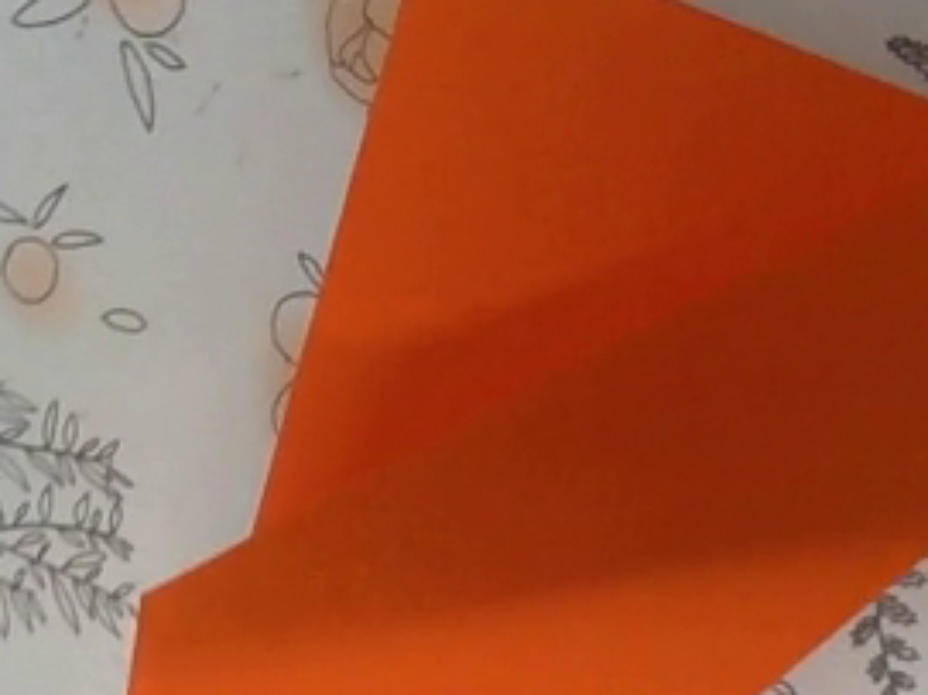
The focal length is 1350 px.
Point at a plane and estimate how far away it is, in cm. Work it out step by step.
Position in the image: (669, 522)
Opposite edges: (357, 155), (787, 670)
Size in the image = sqrt((787 - 357)^2 + (670 - 155)^2) = 671 px
True size ≈ 6.6 cm
Depth = focal length * true size / size in the image = 1350 * 6.6 / 671 = 13.3 cm
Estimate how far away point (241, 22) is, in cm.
14.9
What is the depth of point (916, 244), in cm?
11.2
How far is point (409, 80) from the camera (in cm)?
13.1
